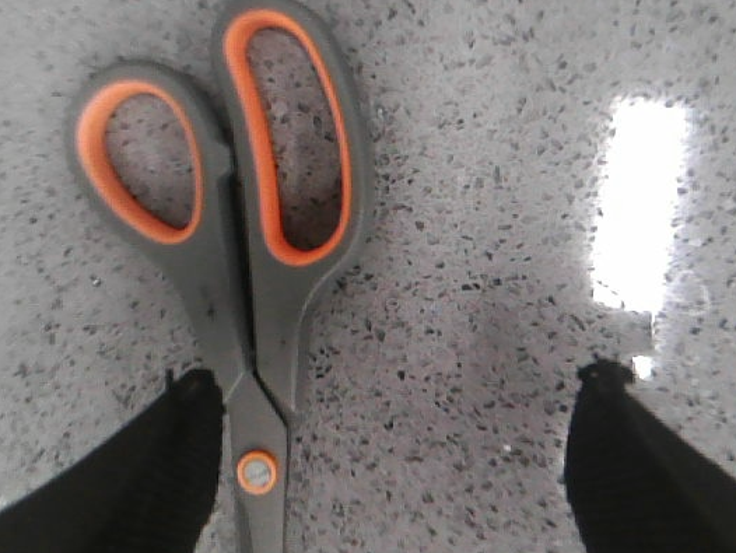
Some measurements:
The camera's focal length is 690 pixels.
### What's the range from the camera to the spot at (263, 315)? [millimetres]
Depth: 177 mm.

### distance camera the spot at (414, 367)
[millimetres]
It's 182 mm away.

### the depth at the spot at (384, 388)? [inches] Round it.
Close to 7 in.

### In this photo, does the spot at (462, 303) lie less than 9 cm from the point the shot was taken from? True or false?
false

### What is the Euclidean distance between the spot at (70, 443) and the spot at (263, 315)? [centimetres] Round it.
Straight line: 7 cm.

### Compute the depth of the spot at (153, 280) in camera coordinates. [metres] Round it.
The camera is 0.19 m from the spot at (153, 280).

